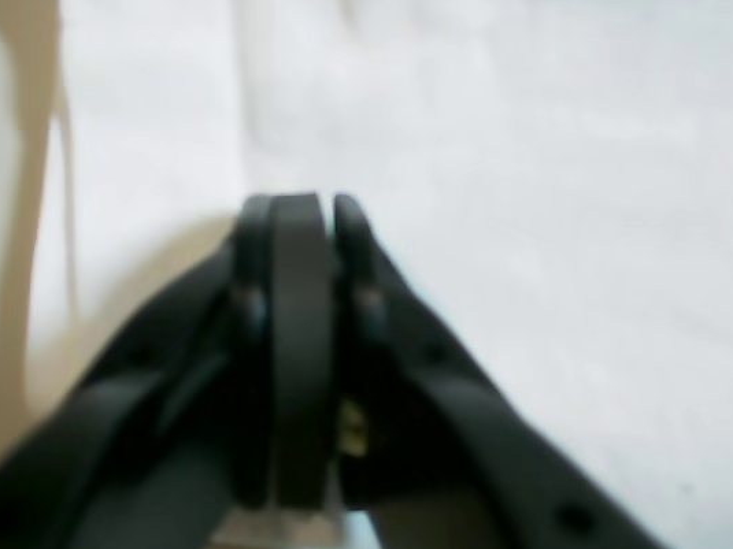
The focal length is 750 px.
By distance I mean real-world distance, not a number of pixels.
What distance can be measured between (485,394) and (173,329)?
37 mm

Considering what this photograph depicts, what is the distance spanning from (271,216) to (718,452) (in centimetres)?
7.9

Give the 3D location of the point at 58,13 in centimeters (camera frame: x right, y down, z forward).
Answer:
(-6.0, -5.1, 13.9)

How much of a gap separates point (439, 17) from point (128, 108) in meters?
0.06

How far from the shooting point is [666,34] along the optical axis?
5.02 inches

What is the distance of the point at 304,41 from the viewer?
0.14m

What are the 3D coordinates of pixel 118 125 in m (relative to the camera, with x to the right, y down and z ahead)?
(-0.046, -0.028, 0.135)

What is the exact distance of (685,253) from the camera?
4.96 inches

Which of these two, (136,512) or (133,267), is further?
(133,267)

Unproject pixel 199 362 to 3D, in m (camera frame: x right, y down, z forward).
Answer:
(-0.019, 0.010, 0.084)

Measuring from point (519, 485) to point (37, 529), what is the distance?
42 mm

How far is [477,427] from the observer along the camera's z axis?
0.246 ft

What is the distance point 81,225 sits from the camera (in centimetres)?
13.5

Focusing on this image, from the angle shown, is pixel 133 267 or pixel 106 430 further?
pixel 133 267

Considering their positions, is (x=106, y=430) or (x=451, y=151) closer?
(x=106, y=430)

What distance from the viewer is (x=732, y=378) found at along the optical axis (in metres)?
0.12

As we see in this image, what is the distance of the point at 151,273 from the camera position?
0.13 m

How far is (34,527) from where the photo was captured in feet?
0.19

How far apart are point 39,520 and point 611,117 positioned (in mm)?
108

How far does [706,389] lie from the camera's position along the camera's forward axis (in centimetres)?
12.4
